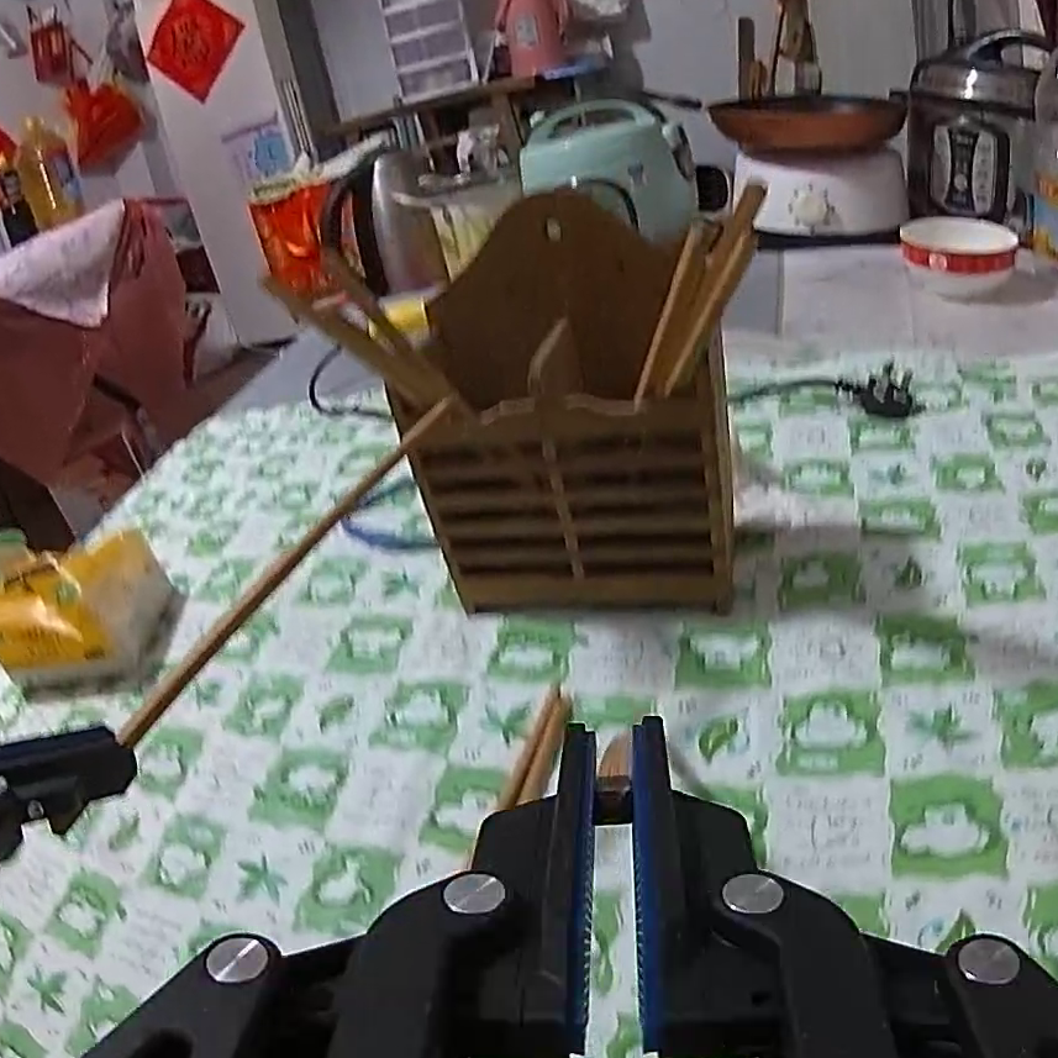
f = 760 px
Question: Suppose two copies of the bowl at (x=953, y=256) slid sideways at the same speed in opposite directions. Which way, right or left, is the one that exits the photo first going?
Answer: right

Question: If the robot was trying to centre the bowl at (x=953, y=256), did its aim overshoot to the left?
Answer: yes

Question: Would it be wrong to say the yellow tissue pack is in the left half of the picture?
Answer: no

